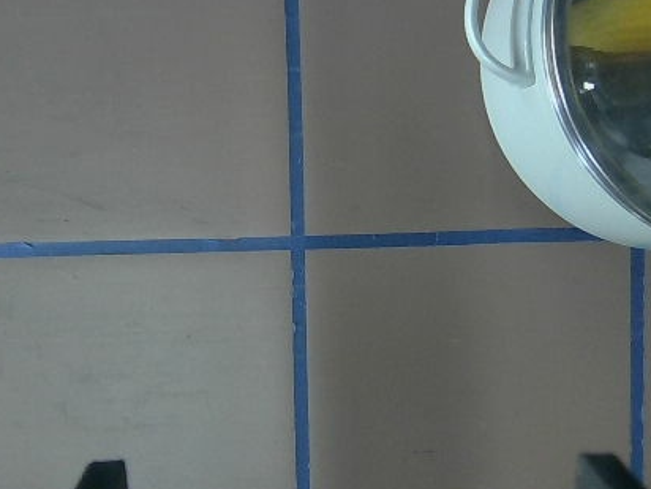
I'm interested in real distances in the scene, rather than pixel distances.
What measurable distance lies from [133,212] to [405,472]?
0.268 m

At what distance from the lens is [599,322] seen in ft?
1.746

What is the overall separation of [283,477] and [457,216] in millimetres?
224

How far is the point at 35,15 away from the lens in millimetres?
493

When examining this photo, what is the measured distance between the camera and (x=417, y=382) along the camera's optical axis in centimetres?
53.0

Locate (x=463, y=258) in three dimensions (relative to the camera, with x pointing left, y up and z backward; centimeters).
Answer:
(-9.7, -1.0, -52.3)

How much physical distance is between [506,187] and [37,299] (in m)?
0.341

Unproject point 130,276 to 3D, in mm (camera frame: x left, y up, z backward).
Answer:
(138, -22, -512)

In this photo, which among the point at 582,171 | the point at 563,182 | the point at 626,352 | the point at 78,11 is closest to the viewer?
the point at 582,171

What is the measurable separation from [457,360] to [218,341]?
0.558 ft

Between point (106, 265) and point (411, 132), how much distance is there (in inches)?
9.22

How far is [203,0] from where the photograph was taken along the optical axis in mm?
498

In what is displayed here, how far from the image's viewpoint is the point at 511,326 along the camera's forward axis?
1.737 feet

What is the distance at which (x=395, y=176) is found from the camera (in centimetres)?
51.6

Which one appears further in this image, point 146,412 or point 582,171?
point 146,412

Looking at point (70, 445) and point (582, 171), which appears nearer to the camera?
point (582, 171)

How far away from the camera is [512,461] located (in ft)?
1.766

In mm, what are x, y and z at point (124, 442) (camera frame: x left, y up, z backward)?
(144, -141, -523)

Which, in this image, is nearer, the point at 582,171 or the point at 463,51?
the point at 582,171

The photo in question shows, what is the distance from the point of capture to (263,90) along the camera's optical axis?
0.506 metres

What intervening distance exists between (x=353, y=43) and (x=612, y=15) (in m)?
0.167

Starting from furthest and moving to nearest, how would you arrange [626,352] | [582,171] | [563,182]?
1. [626,352]
2. [563,182]
3. [582,171]

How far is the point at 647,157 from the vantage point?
479 millimetres
